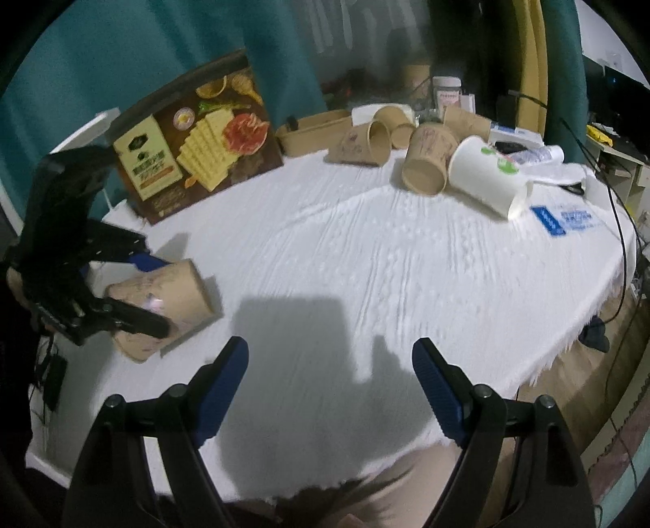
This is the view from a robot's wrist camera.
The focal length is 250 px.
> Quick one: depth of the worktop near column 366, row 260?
Depth: 23 centimeters.
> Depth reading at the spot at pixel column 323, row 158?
43 centimeters from the camera.
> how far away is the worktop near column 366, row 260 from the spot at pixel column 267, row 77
About 47 centimeters apart.
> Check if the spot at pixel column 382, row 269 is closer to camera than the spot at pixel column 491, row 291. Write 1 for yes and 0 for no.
0
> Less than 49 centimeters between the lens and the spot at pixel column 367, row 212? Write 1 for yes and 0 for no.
1
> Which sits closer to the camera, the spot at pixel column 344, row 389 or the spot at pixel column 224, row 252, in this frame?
Should be the spot at pixel column 344, row 389.
